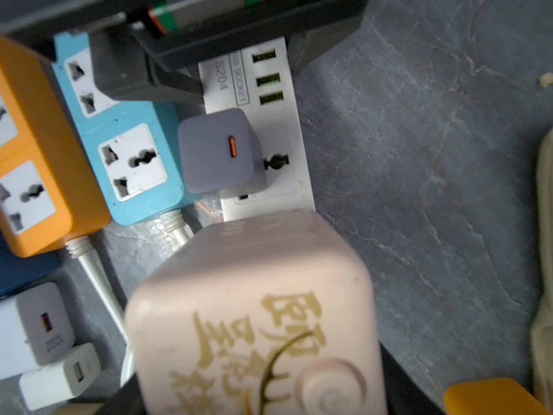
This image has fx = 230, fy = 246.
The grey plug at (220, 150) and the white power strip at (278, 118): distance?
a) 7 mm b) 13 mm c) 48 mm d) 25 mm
c

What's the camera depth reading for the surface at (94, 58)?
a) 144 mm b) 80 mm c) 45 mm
b

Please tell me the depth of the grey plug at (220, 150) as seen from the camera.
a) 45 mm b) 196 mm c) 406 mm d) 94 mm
d

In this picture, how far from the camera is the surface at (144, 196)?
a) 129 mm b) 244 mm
a

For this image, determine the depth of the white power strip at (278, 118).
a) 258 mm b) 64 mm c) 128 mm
c

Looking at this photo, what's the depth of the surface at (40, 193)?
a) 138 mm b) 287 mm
a

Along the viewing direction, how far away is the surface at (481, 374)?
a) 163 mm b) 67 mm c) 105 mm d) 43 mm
a

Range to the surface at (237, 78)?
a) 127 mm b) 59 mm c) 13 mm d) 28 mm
a

